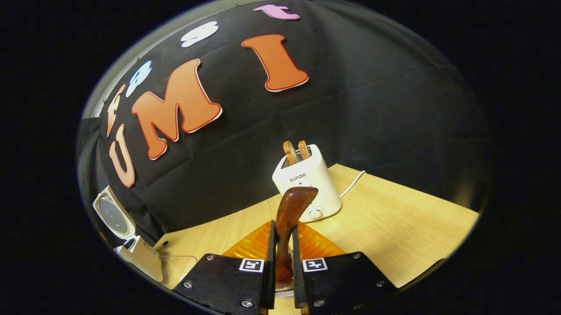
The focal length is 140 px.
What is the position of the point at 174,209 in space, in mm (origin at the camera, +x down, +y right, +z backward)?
(248, -480, -450)

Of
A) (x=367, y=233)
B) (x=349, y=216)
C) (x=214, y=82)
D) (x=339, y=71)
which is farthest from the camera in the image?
(x=339, y=71)

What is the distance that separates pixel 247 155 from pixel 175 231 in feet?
2.02

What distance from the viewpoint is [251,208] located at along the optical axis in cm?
51.9

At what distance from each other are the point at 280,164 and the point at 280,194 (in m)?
0.21

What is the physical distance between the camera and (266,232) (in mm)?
116

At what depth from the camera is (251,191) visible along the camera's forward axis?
0.51 meters

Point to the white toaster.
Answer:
(307, 183)

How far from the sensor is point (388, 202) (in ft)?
0.80

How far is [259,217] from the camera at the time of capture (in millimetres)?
433

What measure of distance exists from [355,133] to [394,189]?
0.948 ft

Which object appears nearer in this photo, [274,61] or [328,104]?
[274,61]

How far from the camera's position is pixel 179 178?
42.9cm

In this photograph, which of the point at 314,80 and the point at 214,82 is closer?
the point at 214,82

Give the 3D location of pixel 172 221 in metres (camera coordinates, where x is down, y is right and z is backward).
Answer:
(0.330, -0.525, -0.452)

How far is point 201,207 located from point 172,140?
0.33 meters

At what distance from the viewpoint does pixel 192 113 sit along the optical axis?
37.0 centimetres

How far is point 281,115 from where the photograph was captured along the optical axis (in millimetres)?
441

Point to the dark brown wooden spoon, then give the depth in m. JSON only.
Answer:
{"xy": [290, 218], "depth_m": 0.113}
